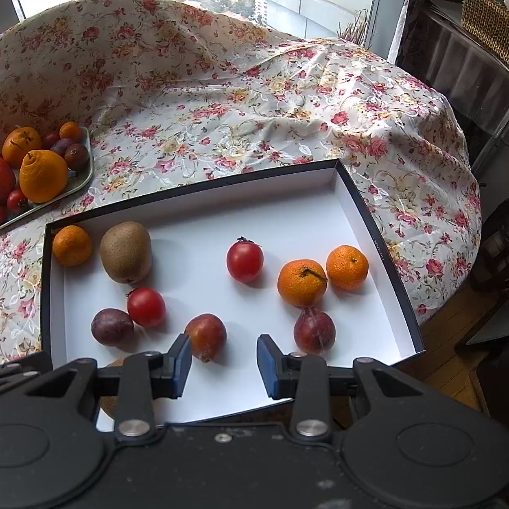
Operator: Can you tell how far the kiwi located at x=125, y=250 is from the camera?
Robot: 261 mm
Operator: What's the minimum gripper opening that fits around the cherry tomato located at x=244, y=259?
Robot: 34 mm
